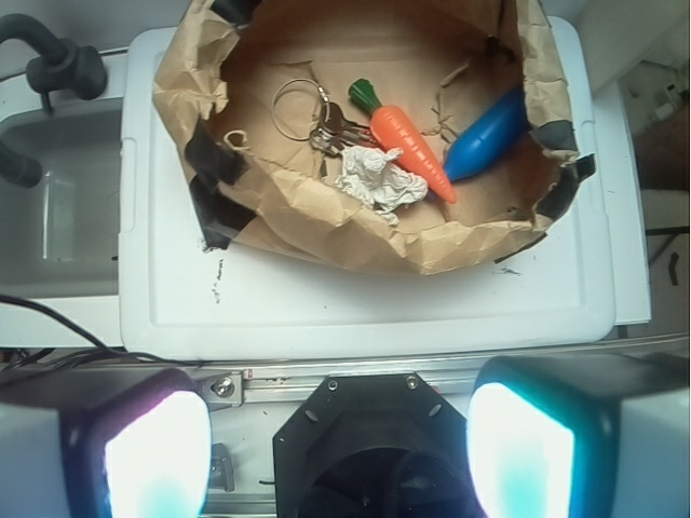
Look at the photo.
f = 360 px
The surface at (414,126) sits 27.4 centimeters from the camera.
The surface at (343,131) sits 28.6 centimeters from the camera.
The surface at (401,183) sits 26.7 centimeters from the camera.
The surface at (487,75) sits 28.8 centimeters from the camera.
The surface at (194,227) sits 29.2 centimeters from the camera.
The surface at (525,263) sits 29.2 centimeters from the camera.
